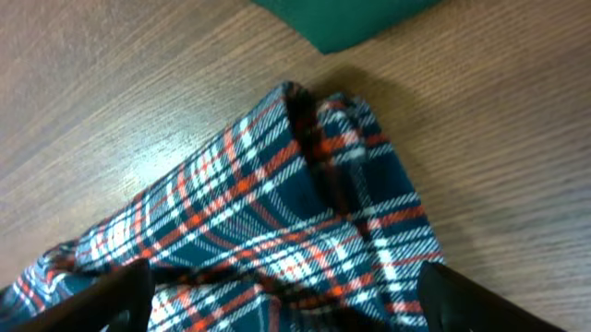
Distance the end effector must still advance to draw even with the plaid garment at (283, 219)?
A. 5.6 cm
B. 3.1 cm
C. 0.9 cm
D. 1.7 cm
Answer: B.
